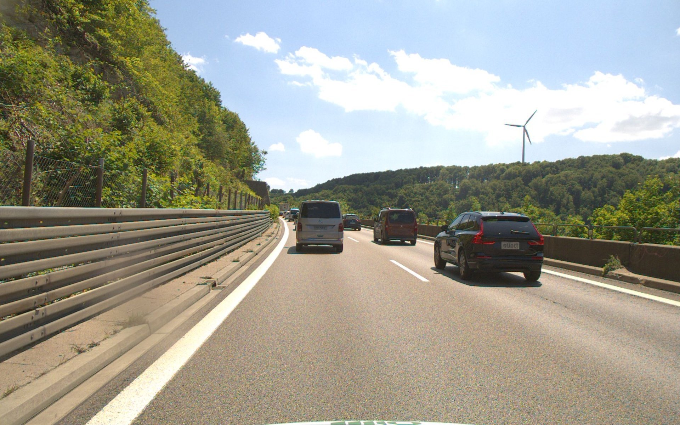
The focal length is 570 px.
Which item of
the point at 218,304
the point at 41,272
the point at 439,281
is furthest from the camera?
the point at 439,281

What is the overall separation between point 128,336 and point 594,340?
18.4 feet

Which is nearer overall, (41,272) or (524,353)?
(41,272)

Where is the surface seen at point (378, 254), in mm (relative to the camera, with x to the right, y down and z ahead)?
(1259, 1650, 21597)

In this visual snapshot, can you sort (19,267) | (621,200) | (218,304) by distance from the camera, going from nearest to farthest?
(19,267)
(218,304)
(621,200)

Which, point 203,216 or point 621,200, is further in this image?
point 621,200

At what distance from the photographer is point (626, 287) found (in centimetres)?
1260

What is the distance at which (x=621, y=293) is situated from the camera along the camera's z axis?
11750mm

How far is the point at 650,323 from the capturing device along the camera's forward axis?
330 inches

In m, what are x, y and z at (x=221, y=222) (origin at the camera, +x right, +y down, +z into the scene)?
(-3.56, 0.36, 16.39)

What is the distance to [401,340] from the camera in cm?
698

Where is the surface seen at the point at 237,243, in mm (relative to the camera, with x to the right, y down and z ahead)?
(-3919, 1194, 20664)

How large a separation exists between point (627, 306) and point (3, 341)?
370 inches

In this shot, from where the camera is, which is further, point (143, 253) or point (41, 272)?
point (143, 253)

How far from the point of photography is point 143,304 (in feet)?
28.0

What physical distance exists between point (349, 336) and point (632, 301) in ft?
20.8

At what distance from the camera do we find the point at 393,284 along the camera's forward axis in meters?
12.5

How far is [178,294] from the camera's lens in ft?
31.8

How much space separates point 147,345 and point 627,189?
25061mm

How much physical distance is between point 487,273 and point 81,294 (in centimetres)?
880

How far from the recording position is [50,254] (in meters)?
6.05

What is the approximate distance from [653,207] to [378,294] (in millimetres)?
17361

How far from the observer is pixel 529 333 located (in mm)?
7641
